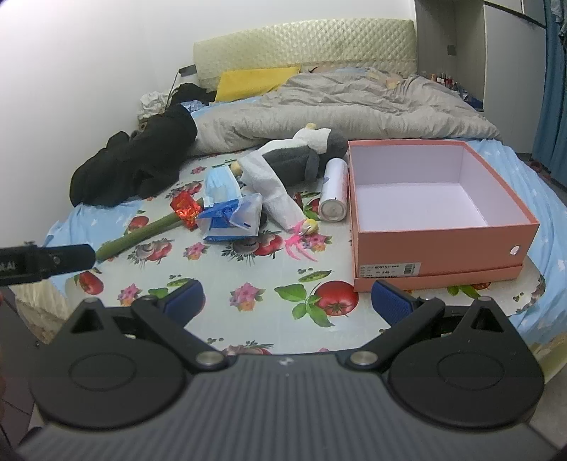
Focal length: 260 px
Give me the depth of the spot at pixel (433, 182). Reply in plain English.
I'd estimate 597 mm.
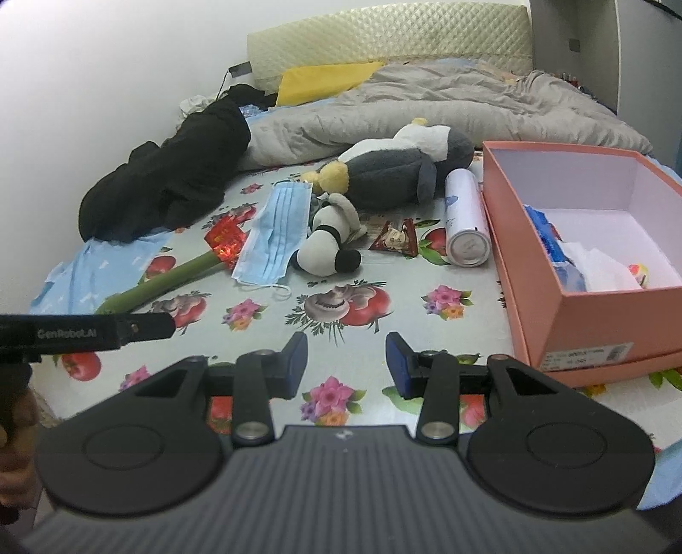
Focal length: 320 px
Give me the depth of the spot at pixel (295, 297). Reply in plain English.
I'd estimate 395 mm.
